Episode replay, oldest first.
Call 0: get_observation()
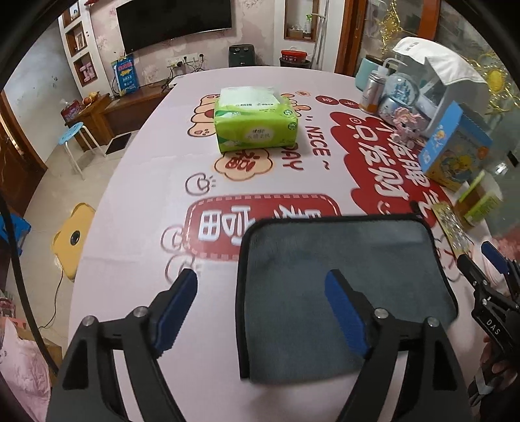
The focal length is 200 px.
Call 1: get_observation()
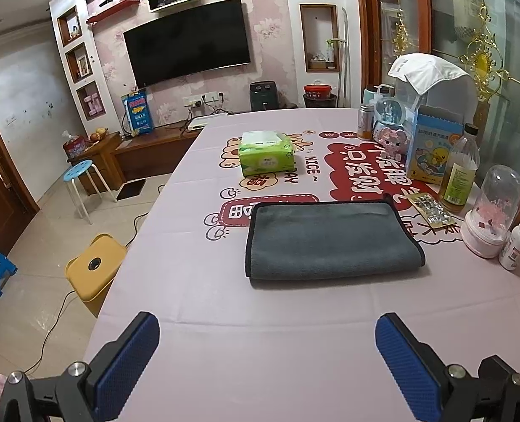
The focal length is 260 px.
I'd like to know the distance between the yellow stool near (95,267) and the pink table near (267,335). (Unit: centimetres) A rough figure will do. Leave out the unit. 91
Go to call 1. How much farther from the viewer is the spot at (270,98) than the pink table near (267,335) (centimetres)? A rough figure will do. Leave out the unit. 166
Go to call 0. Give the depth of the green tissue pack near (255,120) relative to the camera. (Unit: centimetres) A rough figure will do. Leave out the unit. 28
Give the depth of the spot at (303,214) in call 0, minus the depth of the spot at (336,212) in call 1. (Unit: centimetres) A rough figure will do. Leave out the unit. -23
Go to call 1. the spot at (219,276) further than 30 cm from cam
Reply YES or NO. YES.
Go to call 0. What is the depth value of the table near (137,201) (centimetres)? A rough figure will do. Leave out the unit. 28
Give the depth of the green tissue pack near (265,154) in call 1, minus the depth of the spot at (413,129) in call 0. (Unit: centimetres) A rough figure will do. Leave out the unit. 30
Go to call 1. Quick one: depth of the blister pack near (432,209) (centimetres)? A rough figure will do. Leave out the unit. 48
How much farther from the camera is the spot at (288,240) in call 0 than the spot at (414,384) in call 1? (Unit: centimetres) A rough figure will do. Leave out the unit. 16
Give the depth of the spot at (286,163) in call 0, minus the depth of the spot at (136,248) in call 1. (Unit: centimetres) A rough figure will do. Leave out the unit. -19
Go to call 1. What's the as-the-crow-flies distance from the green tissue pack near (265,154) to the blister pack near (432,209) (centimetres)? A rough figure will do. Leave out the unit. 41
